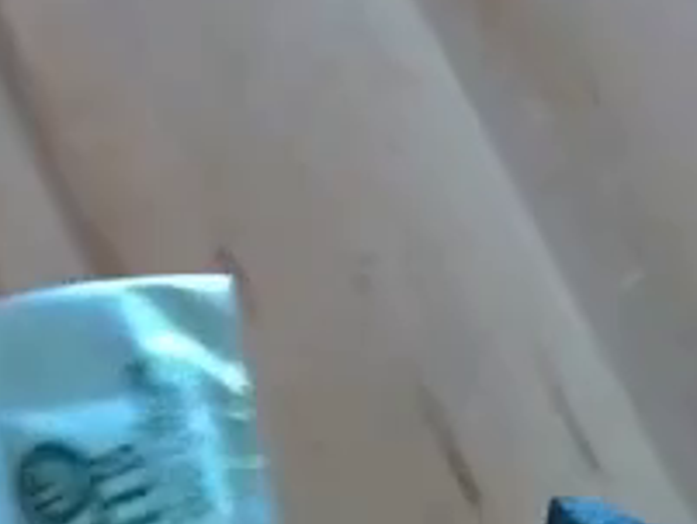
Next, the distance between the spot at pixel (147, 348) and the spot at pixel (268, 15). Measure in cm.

Approx. 4 cm.

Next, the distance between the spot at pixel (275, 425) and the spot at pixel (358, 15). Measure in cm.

Approx. 5 cm.

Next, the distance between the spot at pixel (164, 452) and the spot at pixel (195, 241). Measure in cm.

Approx. 2 cm.

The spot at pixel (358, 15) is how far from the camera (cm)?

Approx. 13 cm.

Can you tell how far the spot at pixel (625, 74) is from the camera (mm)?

Approx. 136 mm.

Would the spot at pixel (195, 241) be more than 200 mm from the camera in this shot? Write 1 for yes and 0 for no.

0

